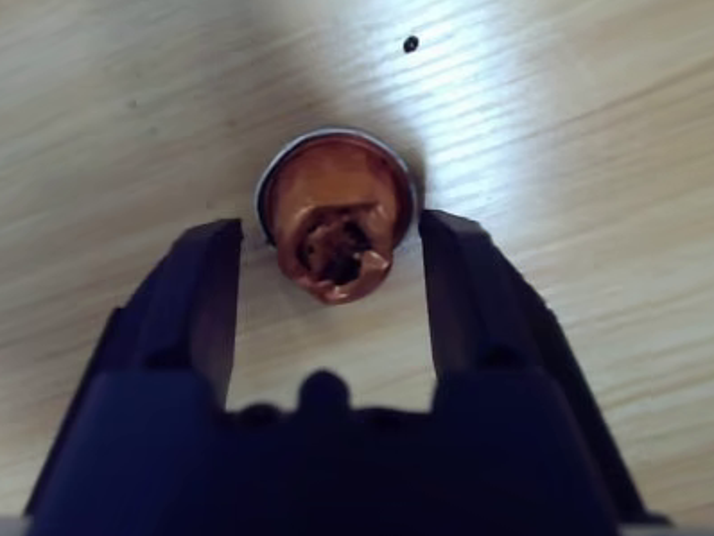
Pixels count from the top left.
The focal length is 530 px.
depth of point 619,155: 13.0 centimeters
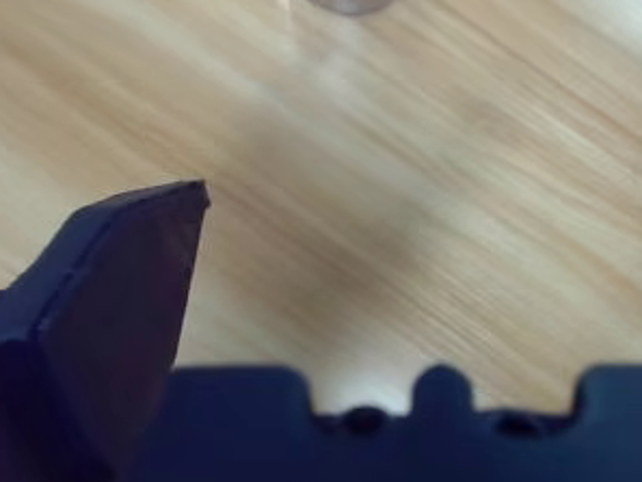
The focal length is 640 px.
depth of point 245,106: 32.1 centimeters
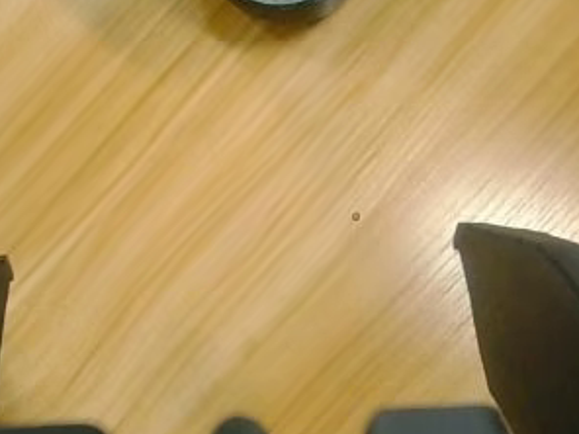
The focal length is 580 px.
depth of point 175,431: 23.1 centimeters
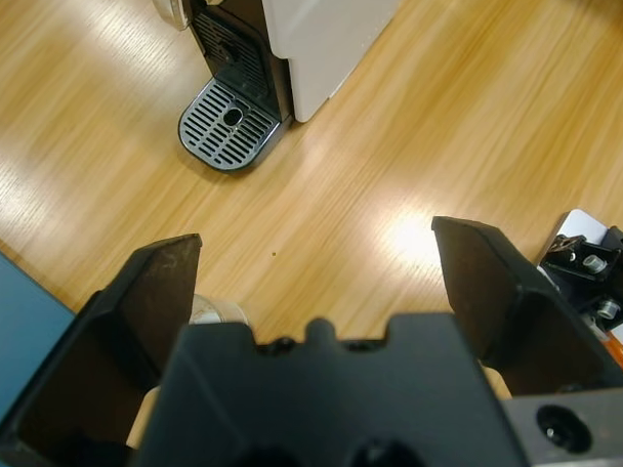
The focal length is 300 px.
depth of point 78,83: 34.2 centimeters
